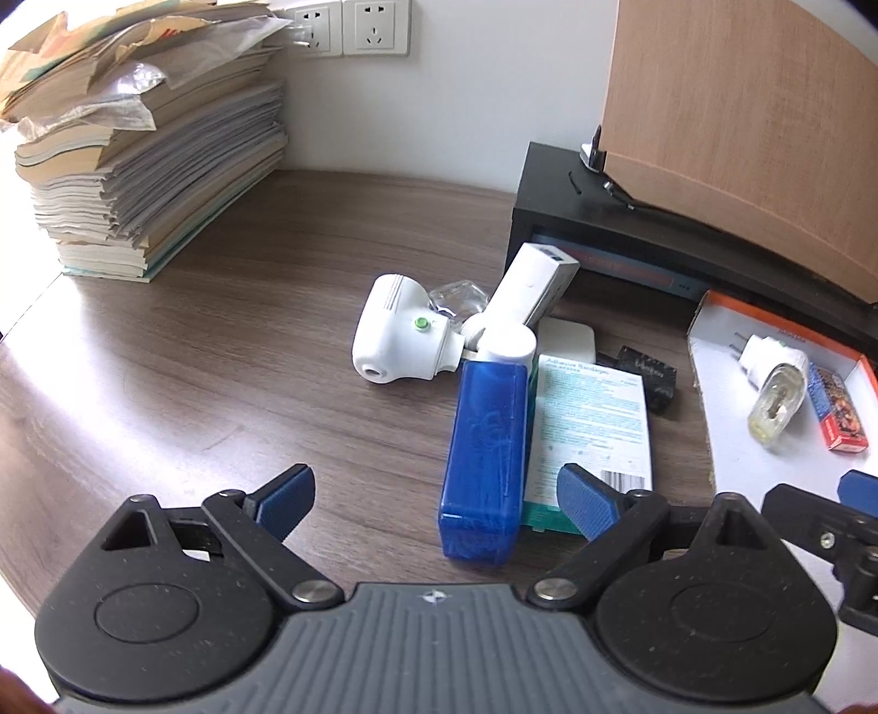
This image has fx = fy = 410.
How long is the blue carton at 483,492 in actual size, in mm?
About 94 mm
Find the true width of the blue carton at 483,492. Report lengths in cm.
About 3.1 cm
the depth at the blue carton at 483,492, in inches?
About 6.1 in
